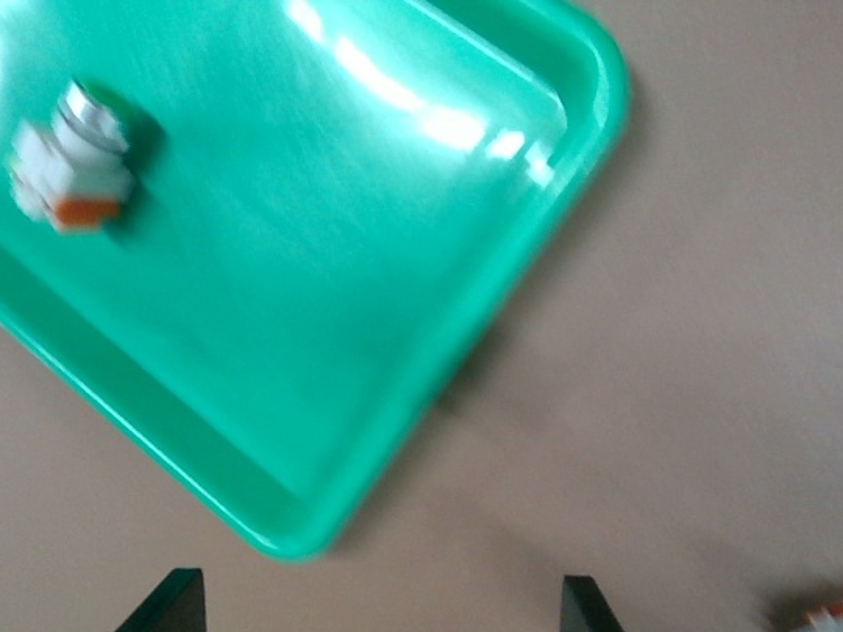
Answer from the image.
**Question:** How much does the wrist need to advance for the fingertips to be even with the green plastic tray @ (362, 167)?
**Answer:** 3.9 in.

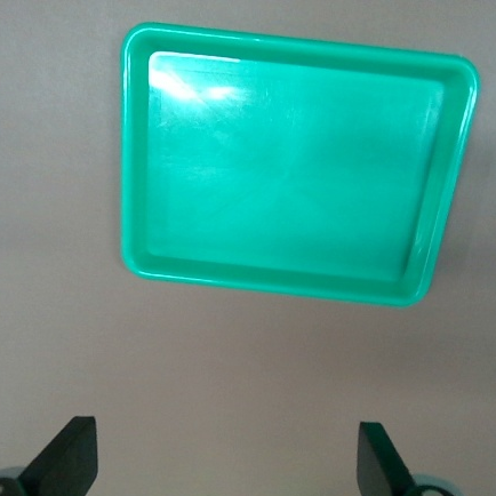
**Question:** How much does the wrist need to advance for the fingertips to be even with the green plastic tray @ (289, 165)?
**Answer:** 12.4 in.

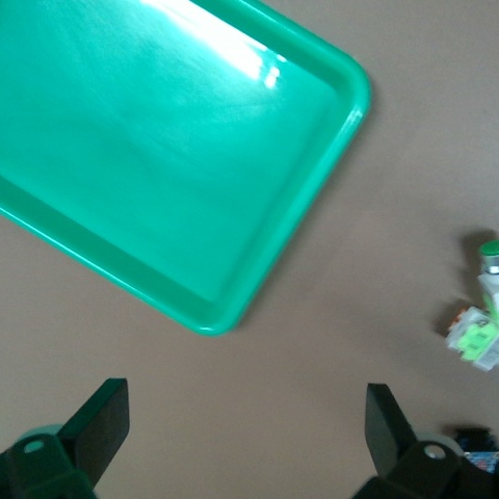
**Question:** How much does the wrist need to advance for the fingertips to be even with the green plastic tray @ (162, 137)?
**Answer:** 7.1 in.

